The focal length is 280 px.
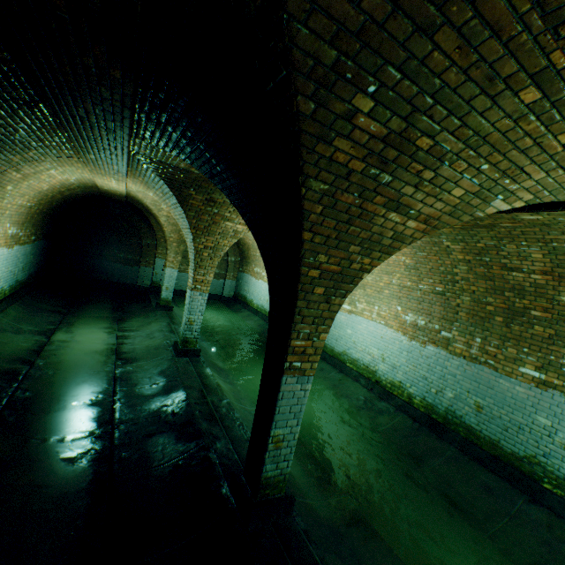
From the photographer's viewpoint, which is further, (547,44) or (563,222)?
(563,222)

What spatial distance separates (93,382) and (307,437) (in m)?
4.95

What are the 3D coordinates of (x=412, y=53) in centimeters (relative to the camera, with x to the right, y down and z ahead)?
(67, -118, 145)

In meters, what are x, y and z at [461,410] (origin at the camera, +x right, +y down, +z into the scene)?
(3.88, 2.77, 6.12)

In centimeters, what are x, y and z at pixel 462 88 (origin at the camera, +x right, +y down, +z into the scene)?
(104, -112, 164)

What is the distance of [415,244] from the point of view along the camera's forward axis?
6.39m

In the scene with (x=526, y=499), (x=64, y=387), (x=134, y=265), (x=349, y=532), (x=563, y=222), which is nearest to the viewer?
(x=563, y=222)

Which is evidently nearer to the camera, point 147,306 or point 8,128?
point 8,128

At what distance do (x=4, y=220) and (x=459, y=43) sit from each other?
10.2 m

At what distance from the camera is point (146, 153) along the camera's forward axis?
4703 mm

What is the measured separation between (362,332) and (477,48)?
800 centimetres

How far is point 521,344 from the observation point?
534 centimetres

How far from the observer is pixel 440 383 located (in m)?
6.58

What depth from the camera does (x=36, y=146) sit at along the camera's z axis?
5.00 m

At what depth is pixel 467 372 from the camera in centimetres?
611

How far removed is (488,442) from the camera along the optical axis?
5629 millimetres

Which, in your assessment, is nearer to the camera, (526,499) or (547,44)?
(547,44)

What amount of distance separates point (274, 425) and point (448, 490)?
4155mm

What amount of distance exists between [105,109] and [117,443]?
188 inches

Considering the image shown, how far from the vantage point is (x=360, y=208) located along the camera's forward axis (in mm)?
2549

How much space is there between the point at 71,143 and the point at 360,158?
17.9 ft

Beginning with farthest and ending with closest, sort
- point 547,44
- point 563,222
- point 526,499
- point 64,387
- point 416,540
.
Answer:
point 64,387 → point 526,499 → point 416,540 → point 563,222 → point 547,44

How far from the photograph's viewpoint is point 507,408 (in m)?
5.45
